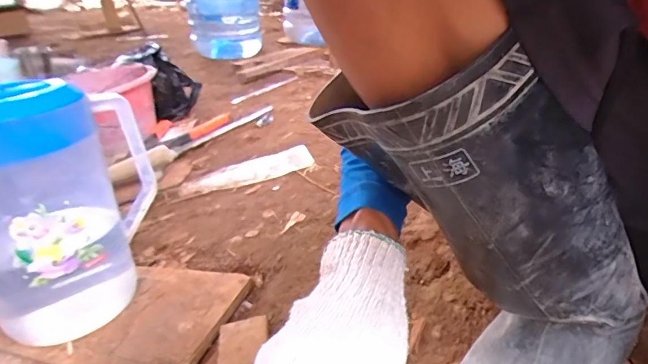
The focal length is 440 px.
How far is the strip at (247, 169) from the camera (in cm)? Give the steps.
Opposite edges: (178, 194), (311, 154)
True span ≈ 25.8 cm
Span in pixels = √((311 - 178)² + (194 - 154)²) = 139 px
Depth = focal length × true span / span in pixels = 440 × 25.8 / 139 = 81.7 cm
